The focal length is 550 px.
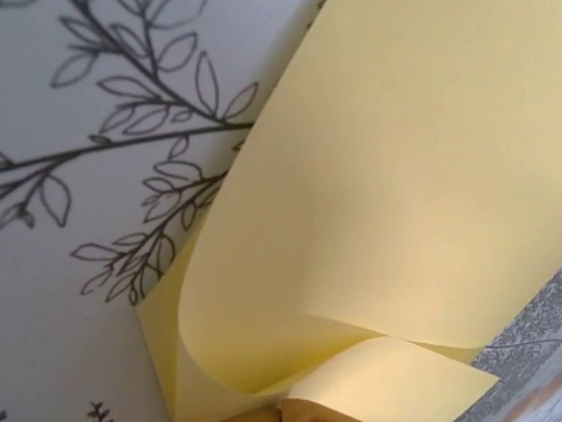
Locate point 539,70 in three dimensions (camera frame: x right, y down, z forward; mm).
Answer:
(35, -19, 75)

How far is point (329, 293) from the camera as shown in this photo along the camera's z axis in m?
0.077

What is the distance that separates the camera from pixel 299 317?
0.248 feet

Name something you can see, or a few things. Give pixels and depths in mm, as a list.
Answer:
- paper (453, 145): 73 mm

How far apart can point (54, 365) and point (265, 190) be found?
2.9cm

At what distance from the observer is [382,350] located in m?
0.096

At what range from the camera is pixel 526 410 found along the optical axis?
0.250 m

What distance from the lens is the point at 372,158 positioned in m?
0.066

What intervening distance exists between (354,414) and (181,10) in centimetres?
8.8

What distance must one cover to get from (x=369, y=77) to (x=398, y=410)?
85mm

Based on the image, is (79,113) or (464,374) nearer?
(79,113)

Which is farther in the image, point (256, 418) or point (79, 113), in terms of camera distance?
point (256, 418)

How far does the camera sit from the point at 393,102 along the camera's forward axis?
6.3 cm

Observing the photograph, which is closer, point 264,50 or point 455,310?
point 264,50

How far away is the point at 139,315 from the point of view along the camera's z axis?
0.059 metres

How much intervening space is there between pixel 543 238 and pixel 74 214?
93 millimetres

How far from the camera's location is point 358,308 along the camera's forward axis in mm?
83

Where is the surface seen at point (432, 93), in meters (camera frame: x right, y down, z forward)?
(0.018, -0.014, 0.066)
